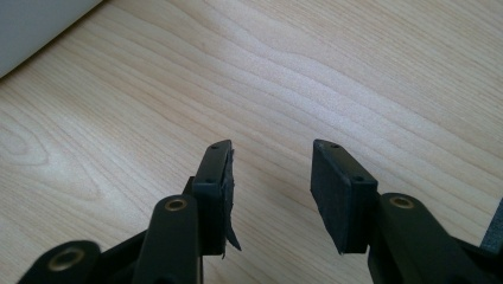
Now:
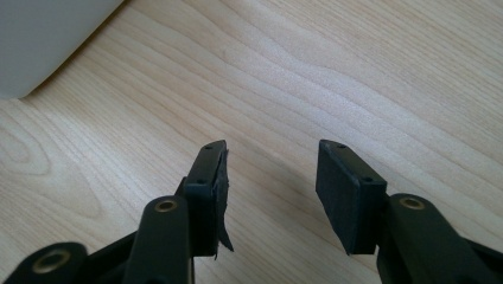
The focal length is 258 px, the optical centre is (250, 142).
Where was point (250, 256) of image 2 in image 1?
[237, 223]
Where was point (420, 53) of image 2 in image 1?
[377, 38]
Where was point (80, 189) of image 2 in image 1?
[77, 175]
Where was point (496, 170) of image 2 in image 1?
[443, 135]
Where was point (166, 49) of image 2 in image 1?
[150, 43]
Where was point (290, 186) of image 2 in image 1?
[269, 160]
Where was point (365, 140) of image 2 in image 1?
[333, 115]
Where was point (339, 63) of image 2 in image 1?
[307, 49]
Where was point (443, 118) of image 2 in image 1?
[398, 93]
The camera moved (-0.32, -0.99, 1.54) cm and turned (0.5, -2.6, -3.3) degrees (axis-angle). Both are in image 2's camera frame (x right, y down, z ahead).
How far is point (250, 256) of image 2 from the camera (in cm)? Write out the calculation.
Same point in image 1: (237, 223)
Lens distortion: small
Corrected for the turn = (237, 223) rotated by (-0.5, 2.6, 3.3) degrees = (244, 225)
Shift in y = 225 − 256 = -31 px
Pixels from centre = 225 − 142 = 83 px
Depth = (focal length × move down − pixels from centre × move ahead) ÷ shift = (258 × (-0.99) − 83 × 1.54) ÷ (-31) = (-255.42 − 127.82) ÷ (-31) = -383.24 ÷ (-31) = 12.4 cm
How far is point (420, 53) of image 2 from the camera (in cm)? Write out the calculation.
Same point in image 1: (377, 38)
Lens distortion: small
Corrected for the turn = (377, 38) rotated by (-0.5, 2.6, 3.3) degrees = (397, 46)
Shift in x = 397 − 420 = -23 px
Pixels from centre = 397 − 250 = 147 px
Depth = (focal length × move right − pixels from centre × move ahead) ÷ shift = (258 × (-0.32) − 147 × 1.54) ÷ (-23) = (-82.56 − 226.38) ÷ (-23) = -308.94 ÷ (-23) = 13.4 cm
